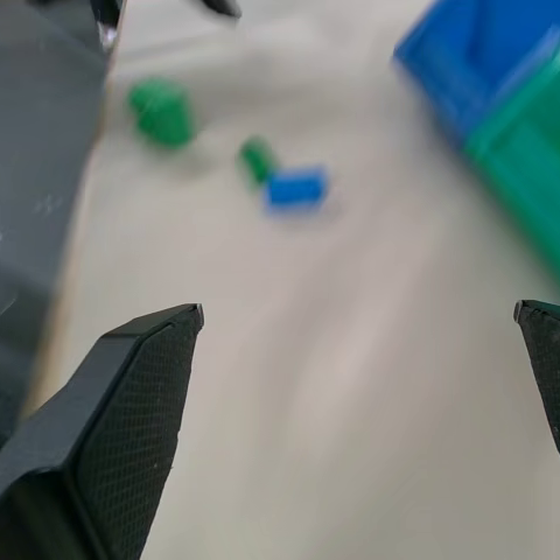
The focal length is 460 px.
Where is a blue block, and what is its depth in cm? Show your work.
Position in the image: (301, 187)
Edges: (266, 190), (326, 186)
Size in pixels = sqrt((326 - 266)^2 + (190 - 186)^2) = 60 px
Real size ≈ 3.2 cm
Depth = focal length * real size / size in pixels = 460 * 3.2 / 60 = 24.5 cm
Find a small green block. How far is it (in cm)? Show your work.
Position in the image: (158, 102)
Edges: (137, 120), (189, 105)
Size in pixels = sqrt((189 - 137)^2 + (120 - 105)^2) = 54 px
Real size ≈ 3.2 cm
Depth = focal length * real size / size in pixels = 460 * 3.2 / 54 = 27.3 cm
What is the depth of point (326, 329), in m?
0.198
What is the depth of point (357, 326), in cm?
19.9
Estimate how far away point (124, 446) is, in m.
0.064
